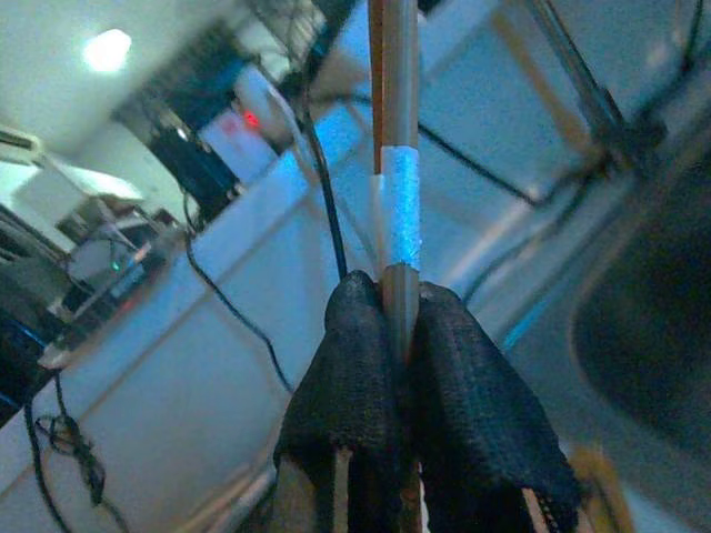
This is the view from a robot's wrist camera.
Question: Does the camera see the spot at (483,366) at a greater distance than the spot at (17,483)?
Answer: no

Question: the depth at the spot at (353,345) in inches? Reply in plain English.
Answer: The depth at the spot at (353,345) is 2.8 inches.

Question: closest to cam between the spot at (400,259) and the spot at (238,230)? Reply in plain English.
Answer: Of the spot at (400,259) and the spot at (238,230), nearest the camera position is the spot at (400,259).

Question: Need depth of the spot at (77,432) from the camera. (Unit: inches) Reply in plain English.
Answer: The camera is separated from the spot at (77,432) by 13.1 inches.

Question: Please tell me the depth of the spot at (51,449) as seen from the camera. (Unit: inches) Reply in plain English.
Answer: The depth of the spot at (51,449) is 14.2 inches.

